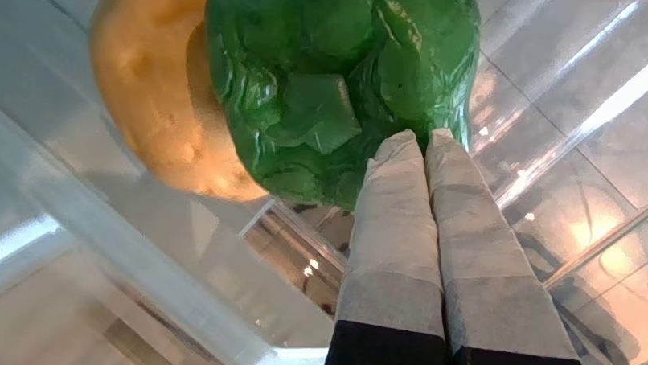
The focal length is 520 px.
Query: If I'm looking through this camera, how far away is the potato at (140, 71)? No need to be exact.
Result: about 19 centimeters
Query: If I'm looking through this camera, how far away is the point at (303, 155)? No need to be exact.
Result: about 16 centimeters
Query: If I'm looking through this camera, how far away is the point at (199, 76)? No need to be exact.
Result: about 18 centimeters
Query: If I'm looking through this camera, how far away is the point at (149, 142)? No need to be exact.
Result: about 20 centimeters
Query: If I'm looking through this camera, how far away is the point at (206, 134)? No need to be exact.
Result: about 19 centimeters
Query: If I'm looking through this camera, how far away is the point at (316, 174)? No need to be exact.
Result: about 17 centimeters
